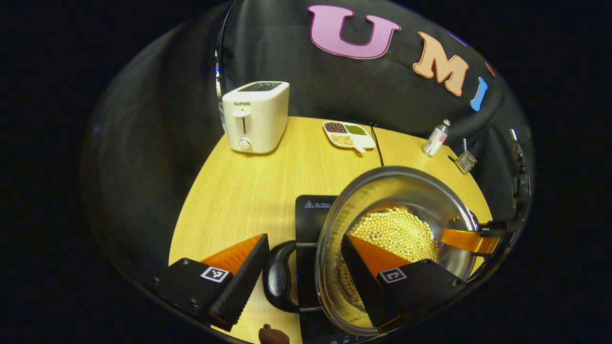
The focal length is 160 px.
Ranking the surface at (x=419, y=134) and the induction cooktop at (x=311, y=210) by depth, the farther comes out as the surface at (x=419, y=134).
